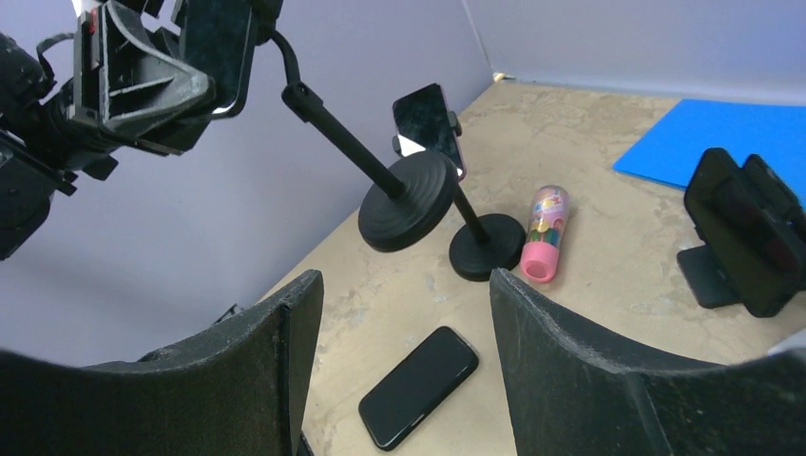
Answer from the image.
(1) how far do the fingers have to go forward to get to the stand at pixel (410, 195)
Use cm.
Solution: 17.7cm
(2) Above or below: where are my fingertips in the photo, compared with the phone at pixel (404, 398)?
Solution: above
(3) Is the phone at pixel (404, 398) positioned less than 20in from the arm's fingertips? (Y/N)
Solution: Y
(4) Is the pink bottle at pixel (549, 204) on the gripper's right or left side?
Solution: right
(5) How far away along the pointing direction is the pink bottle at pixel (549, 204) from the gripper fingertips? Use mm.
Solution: 275mm
